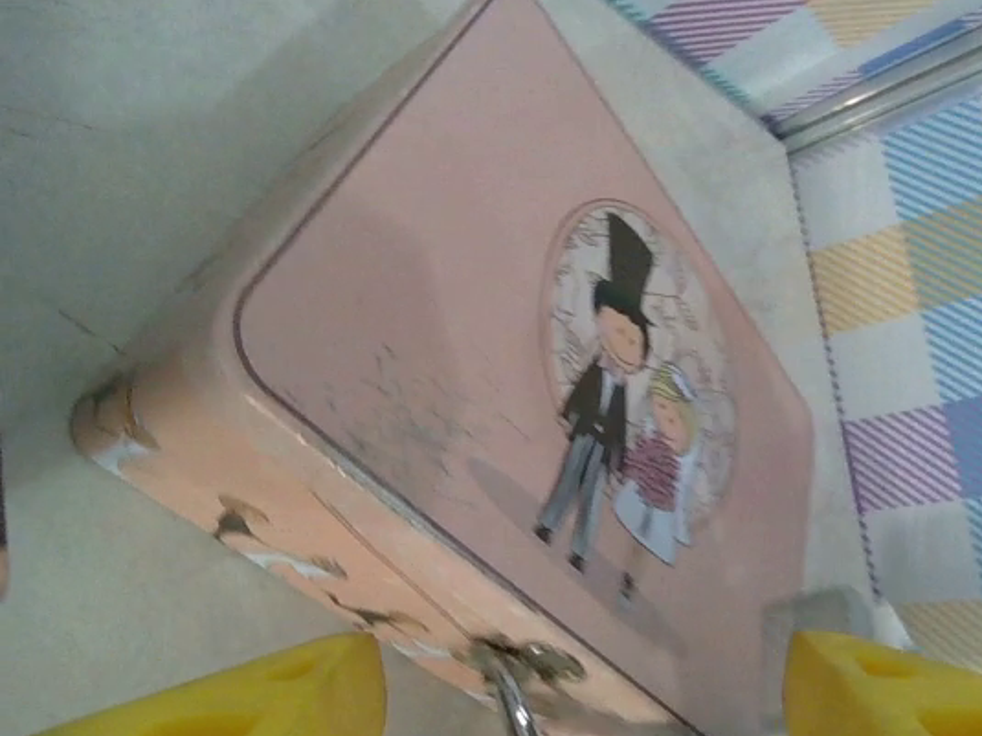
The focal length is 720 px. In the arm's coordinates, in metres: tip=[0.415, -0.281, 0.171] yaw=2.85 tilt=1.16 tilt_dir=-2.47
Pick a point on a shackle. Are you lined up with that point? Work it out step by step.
Shackle: at (516, 729)
Going straight down, the gripper lands at: (108, 687)
Gap right in the picture ≈ 0.087 m
Gap up in the picture ≈ -0.011 m
Picture right, in the arm's axes = (cos(yaw), sin(yaw)) = (cos(2.85), sin(2.85)) = (-0.958, 0.287)
Picture up, in the arm's axes = (-sin(yaw), cos(yaw)) = (-0.287, -0.958)
Move = gap right · picture right + gap up · picture up = 0.087 · (-0.958, 0.287) + (-0.011) · (-0.287, -0.958) = (-0.080, 0.036) m
Target = tip + move = (0.415, -0.281) + (-0.080, 0.036) = (0.335, -0.245) m
Distance to move = √((-0.080)² + 0.036²) = 0.088 m
Lined up (within 0.02 m)? 0.088 ≥ 0.02, so no
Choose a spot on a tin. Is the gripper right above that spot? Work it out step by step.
Tin: at (461, 323)
Going straight down, the gripper lands at: (108, 687)
Gap right in the picture ≈ 0.030 m
Gap up in the picture ≈ 0.084 m
Picture right, in the arm's axes = (cos(yaw), sin(yaw)) = (cos(2.85), sin(2.85)) = (-0.958, 0.287)
Picture up, in the arm's axes = (-sin(yaw), cos(yaw)) = (-0.287, -0.958)
Move = gap right · picture right + gap up · picture up = 0.030 · (-0.958, 0.287) + 0.084 · (-0.287, -0.958) = (-0.053, -0.072) m
Target = tip + move = (0.415, -0.281) + (-0.053, -0.072) = (0.362, -0.353) m
Distance to move = √((-0.053)² + (-0.072)²) = 0.089 m
Lined up (within 0.02 m)? 0.089 ≥ 0.02, so no
